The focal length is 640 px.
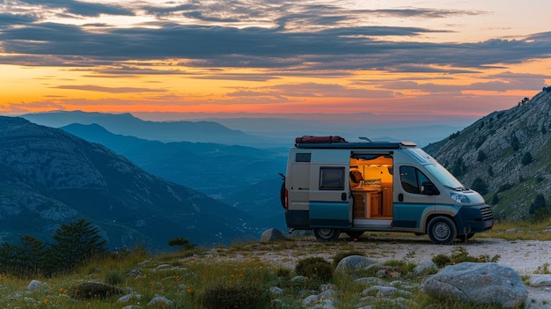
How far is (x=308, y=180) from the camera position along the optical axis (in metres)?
21.9

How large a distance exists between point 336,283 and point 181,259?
26.8 ft

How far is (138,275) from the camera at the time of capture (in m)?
15.3

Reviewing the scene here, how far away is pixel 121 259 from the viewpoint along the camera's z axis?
64.0 ft

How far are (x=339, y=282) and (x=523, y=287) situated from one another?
3629mm

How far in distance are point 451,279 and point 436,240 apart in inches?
435

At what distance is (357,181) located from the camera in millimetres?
22766

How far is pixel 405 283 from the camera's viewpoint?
1193 cm

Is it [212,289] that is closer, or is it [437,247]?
[212,289]

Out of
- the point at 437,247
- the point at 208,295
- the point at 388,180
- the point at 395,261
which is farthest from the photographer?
the point at 388,180

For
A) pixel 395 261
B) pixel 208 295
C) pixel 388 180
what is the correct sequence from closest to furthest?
1. pixel 208 295
2. pixel 395 261
3. pixel 388 180

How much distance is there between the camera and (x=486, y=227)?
67.5ft

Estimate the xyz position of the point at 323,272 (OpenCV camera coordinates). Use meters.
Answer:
(0.97, 2.39, 12.88)

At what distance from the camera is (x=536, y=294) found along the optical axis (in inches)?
426

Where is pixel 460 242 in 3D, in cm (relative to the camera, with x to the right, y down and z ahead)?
(609, 289, 2092)

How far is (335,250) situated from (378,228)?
2.38 meters

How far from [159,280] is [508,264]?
8270 mm

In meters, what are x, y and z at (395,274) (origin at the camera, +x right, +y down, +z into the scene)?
(2.45, 2.44, 12.98)

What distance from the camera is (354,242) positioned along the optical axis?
21.7 m

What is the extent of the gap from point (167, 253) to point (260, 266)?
6531 mm

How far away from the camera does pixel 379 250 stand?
1923cm

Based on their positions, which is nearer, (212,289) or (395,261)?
(212,289)

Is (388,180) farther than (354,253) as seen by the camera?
Yes
